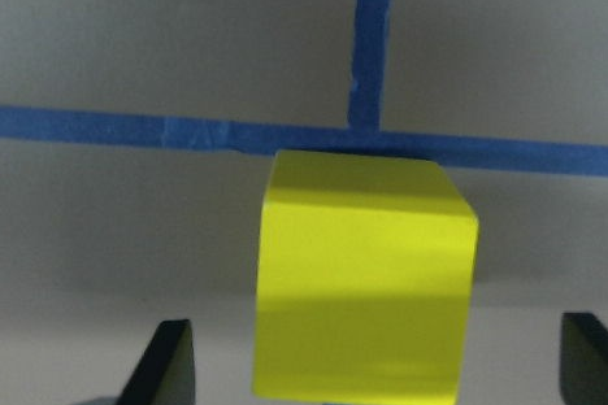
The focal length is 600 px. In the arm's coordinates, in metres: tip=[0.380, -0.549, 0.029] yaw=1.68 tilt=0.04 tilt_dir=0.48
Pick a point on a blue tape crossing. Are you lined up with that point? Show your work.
Blue tape crossing: at (369, 135)
Going straight down, the gripper lands at: (372, 329)
Offset right in the image ≈ 0.003 m
Offset up in the image ≈ 0.046 m
Image right, in the arm's axes = (cos(yaw), sin(yaw)) = (cos(1.68), sin(1.68)) = (-0.109, 0.994)
Image up, in the arm's axes = (-sin(yaw), cos(yaw)) = (-0.994, -0.109)
Move = offset right × image right + offset up × image up = 0.003 × (-0.109, 0.994) + 0.046 × (-0.994, -0.109) = (-0.046, -0.002) m
Target = tip + move = (0.380, -0.549) + (-0.046, -0.002) = (0.334, -0.551) m
Distance to move = √((-0.046)² + (-0.002)²) = 0.046 m
Lined up (within 0.02 m)? 0.046 ≥ 0.02, so no
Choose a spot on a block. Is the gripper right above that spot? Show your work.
Block: at (361, 281)
Going straight down, the gripper lands at: (372, 329)
Offset right in the image ≈ -0.004 m
Offset up in the image ≈ 0.022 m
Image right, in the arm's axes = (cos(yaw), sin(yaw)) = (cos(1.68), sin(1.68)) = (-0.109, 0.994)
Image up, in the arm's axes = (-sin(yaw), cos(yaw)) = (-0.994, -0.109)
Move = offset right × image right + offset up × image up = -0.004 × (-0.109, 0.994) + 0.022 × (-0.994, -0.109) = (-0.021, -0.006) m
Target = tip + move = (0.380, -0.549) + (-0.021, -0.006) = (0.359, -0.555) m
Distance to move = √((-0.021)² + (-0.006)²) = 0.022 m
Lined up (within 0.02 m)? 0.022 ≥ 0.02, so no
